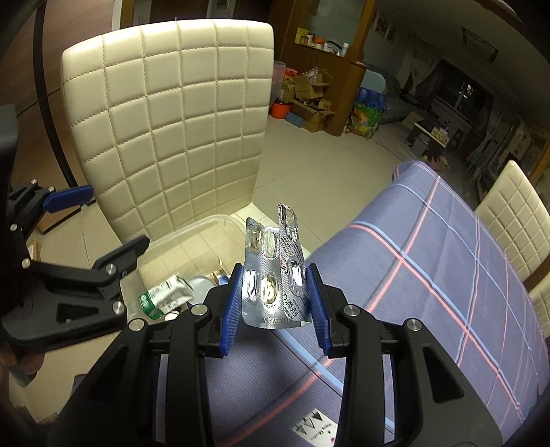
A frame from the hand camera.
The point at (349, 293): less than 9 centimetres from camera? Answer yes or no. No.
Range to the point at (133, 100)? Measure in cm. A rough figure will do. 23 centimetres.
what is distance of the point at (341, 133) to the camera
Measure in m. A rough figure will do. 2.21 metres.
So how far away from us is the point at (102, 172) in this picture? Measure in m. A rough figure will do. 0.24 metres.
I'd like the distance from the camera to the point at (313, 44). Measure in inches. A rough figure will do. 68 inches.
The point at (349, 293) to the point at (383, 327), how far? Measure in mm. 125 millimetres.
